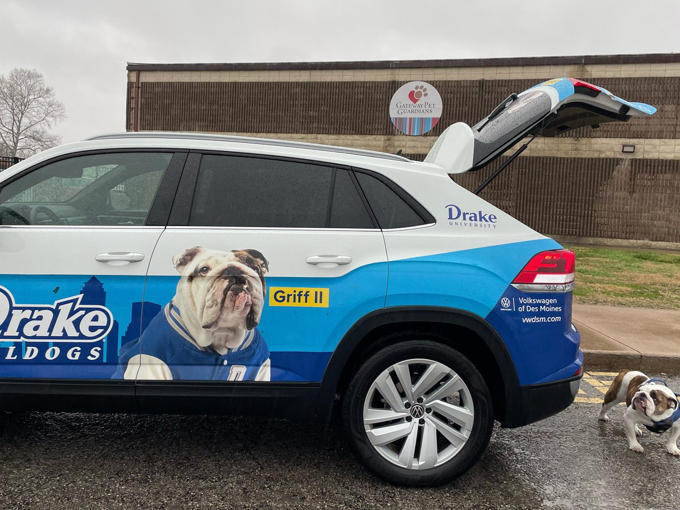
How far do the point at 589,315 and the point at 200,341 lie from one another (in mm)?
6416

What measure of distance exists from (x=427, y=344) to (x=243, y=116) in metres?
19.8

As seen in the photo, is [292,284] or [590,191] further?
[590,191]

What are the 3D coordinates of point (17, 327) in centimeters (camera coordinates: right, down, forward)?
(-161, 36, 277)

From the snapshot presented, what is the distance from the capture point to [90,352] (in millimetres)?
2781

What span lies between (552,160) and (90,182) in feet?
61.4

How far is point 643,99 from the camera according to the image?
18766mm

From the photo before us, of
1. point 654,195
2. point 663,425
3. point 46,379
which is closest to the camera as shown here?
point 46,379

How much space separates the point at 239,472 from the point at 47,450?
116 centimetres

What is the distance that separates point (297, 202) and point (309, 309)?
1.91ft

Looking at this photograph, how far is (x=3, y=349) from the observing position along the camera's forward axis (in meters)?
2.77

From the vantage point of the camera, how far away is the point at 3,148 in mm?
58812

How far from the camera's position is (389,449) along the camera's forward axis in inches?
115

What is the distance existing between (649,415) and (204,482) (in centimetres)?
268

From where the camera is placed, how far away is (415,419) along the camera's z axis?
2.88 meters

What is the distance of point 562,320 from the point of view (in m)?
2.95

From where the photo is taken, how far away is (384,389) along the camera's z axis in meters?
2.85

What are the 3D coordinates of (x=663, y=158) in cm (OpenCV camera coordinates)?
(1092, -326, 1878)

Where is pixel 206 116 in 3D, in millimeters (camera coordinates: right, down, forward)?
(-5174, -5372, 21562)

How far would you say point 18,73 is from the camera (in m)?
58.1

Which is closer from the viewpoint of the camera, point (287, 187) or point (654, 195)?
point (287, 187)

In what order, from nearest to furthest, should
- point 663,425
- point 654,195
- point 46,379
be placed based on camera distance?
point 46,379 → point 663,425 → point 654,195

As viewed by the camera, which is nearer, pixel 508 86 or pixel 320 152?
pixel 320 152
